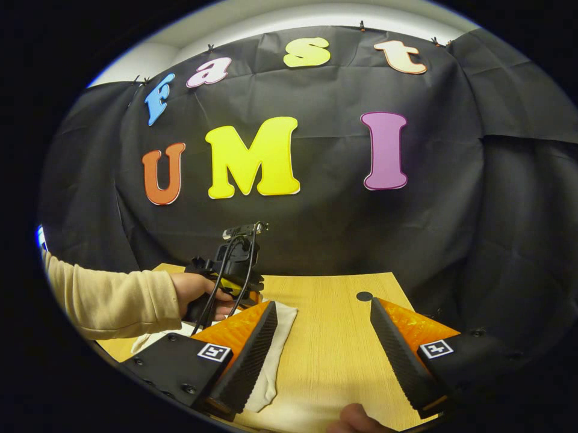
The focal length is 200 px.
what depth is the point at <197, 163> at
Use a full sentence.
From the lens, the point at <197, 163> is about 70.8 centimeters away.
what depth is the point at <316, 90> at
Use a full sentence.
From the lens, the point at <316, 90> is about 56.8 centimeters away.
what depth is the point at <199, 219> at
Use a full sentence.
From the lens, the point at <199, 219> is about 77.1 centimeters away.
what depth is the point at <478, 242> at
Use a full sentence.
From the lens, the point at <478, 242> is about 48.6 centimeters away.
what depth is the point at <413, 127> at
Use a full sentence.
From the lens, the point at <413, 127> is about 52.2 centimeters away.
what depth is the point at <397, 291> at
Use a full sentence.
From the lens, the point at <397, 291> is about 54.2 centimeters away.
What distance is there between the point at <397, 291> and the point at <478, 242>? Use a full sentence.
The point at <478, 242> lies at a distance from the point at <397, 291> of about 43.2 centimeters.
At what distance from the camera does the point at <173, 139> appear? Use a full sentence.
The distance between the camera and the point at <173, 139> comes out to 69.6 centimeters.
